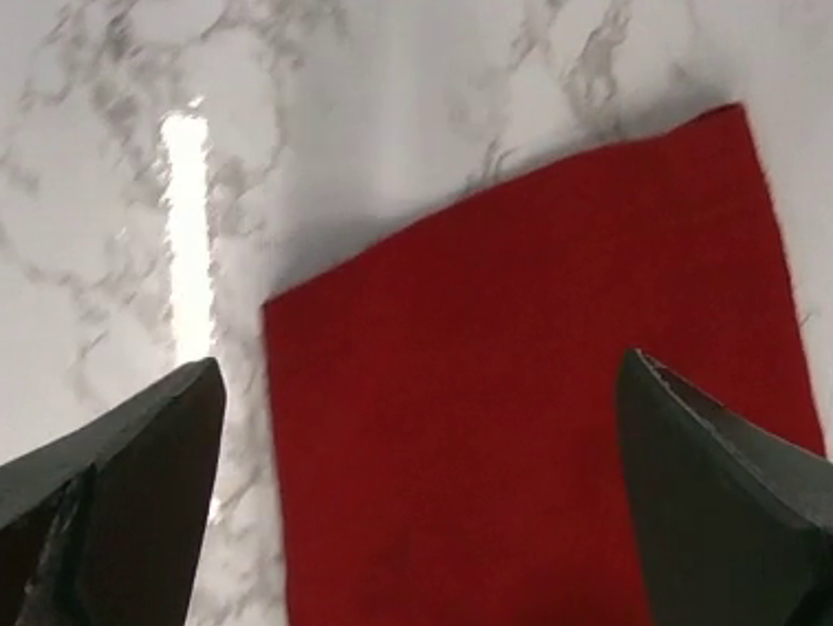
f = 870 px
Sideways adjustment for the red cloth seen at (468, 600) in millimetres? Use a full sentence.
The left/right displacement of the red cloth seen at (468, 600) relative to the tool tip is 13 millimeters to the right.
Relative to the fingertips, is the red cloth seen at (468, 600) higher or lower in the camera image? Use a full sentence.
The red cloth seen at (468, 600) is lower in the camera image.
